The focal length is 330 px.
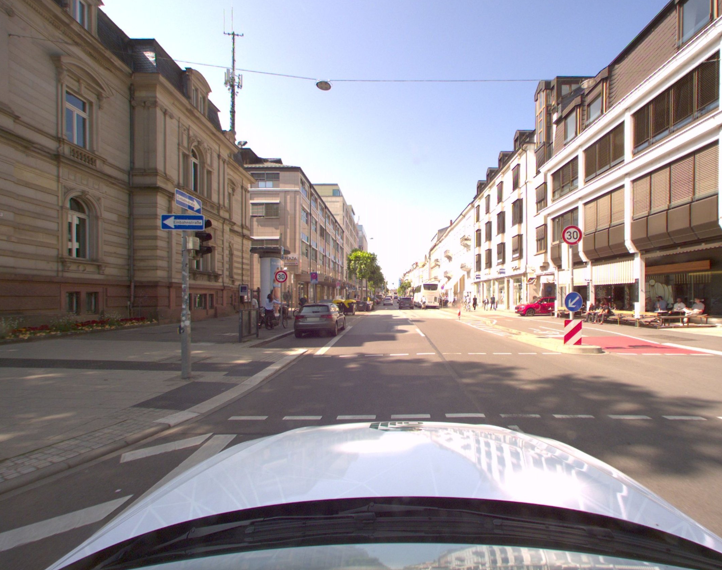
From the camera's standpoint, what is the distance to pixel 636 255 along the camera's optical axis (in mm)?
15333

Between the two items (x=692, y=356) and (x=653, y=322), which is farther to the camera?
(x=653, y=322)

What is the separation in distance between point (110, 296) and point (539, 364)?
1786 centimetres

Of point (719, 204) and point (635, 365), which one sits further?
point (719, 204)

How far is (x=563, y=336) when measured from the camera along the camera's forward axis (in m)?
9.33

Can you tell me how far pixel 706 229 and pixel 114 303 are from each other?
25.1 meters

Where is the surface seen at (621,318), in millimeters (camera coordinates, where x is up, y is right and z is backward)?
(-1716, 13694, -15855)

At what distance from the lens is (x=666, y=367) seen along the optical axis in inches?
259

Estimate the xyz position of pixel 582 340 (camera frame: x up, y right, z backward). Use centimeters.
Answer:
(-197, 807, -1109)

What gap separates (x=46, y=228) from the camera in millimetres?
13532

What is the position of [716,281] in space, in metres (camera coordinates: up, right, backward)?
(0.17, 16.64, -13.78)

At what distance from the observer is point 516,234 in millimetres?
29493

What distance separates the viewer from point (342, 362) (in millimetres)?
7992

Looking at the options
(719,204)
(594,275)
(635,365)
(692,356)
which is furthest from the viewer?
(594,275)

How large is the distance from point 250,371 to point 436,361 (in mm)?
4178

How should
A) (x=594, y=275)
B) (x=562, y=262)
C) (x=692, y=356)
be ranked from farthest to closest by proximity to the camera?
1. (x=562, y=262)
2. (x=594, y=275)
3. (x=692, y=356)

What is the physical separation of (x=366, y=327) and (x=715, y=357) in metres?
13.2

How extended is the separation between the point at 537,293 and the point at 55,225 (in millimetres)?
30196

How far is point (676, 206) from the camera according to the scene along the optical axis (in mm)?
12905

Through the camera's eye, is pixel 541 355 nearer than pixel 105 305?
Yes

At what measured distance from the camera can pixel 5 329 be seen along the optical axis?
35.0 ft

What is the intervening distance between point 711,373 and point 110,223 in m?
21.6

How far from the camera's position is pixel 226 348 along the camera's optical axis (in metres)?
10.3
